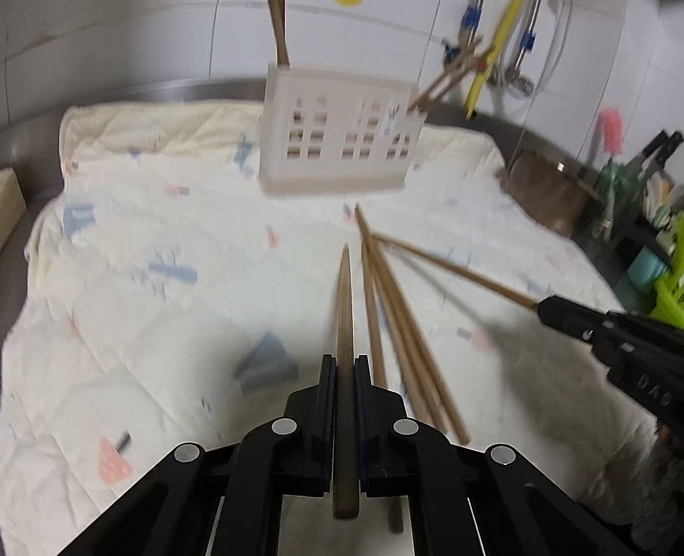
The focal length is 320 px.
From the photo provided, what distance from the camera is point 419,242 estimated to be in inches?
12.63

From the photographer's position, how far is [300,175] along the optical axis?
331 millimetres

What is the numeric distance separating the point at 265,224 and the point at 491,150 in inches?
19.94

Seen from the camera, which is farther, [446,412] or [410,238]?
[410,238]

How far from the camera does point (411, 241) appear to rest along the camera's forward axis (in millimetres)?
320

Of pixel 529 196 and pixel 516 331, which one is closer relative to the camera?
pixel 516 331

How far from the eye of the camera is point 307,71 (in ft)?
0.81

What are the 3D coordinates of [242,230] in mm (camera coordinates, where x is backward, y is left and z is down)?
(-282, 93, -45)

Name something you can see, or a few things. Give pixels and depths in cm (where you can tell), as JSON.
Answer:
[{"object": "chopstick", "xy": [343, 302]}, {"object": "metal pot", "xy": [547, 189], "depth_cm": 39.9}, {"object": "white utensil holder", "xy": [339, 136], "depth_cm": 31.3}, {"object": "quilted cloth", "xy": [148, 241], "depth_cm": 24.6}]

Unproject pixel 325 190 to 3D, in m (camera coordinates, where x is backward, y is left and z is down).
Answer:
(-0.354, 0.019, -0.101)

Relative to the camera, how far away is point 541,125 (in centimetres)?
54.7

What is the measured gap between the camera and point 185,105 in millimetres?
312

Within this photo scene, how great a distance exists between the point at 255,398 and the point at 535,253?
0.38 m

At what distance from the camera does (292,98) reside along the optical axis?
0.27 metres

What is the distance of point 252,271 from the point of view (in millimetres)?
247

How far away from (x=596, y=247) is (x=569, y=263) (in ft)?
0.72

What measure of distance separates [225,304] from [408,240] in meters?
0.19
